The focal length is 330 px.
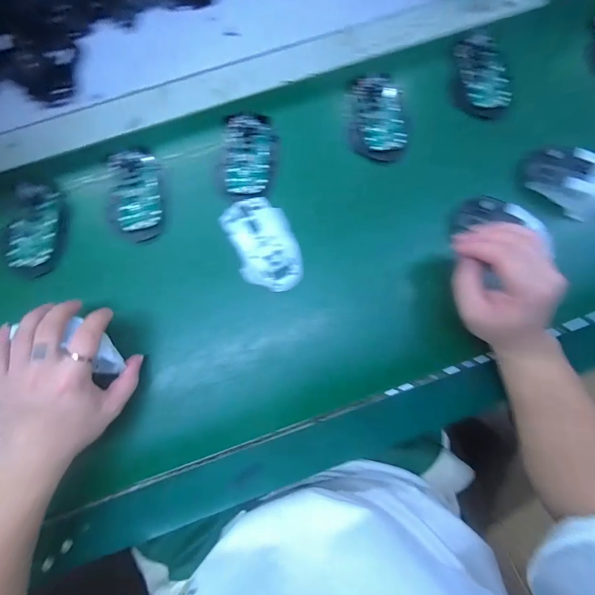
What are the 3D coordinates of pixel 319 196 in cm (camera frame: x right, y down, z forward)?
(2.7, -12.7, 41.8)

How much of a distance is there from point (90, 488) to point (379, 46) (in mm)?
630

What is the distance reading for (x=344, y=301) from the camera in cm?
40.2

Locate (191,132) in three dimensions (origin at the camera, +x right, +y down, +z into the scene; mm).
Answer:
(-133, -206, 415)

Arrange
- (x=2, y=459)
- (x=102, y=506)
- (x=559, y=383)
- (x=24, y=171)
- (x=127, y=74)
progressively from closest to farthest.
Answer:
(x=2, y=459)
(x=559, y=383)
(x=102, y=506)
(x=24, y=171)
(x=127, y=74)

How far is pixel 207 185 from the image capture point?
40.2cm

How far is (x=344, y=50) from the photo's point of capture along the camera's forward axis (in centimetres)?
43.6

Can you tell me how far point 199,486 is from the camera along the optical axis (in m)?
0.362

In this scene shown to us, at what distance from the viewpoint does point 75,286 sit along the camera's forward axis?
15.30 inches

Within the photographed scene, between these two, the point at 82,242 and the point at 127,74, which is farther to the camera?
the point at 127,74

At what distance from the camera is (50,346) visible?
0.296 metres

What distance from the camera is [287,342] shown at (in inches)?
15.31

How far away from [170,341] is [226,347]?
6.5cm

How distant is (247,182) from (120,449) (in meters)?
0.337

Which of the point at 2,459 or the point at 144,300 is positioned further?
the point at 144,300

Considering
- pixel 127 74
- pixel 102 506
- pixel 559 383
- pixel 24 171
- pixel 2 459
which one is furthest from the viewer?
pixel 127 74

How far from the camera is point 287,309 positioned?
0.393 metres

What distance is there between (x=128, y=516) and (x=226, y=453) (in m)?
0.122

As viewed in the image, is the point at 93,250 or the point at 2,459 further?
the point at 93,250

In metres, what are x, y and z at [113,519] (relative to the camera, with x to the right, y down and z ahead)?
(-0.195, 0.236, 0.353)

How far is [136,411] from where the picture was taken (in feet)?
1.231

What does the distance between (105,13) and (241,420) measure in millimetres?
549

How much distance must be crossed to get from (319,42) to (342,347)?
0.394m
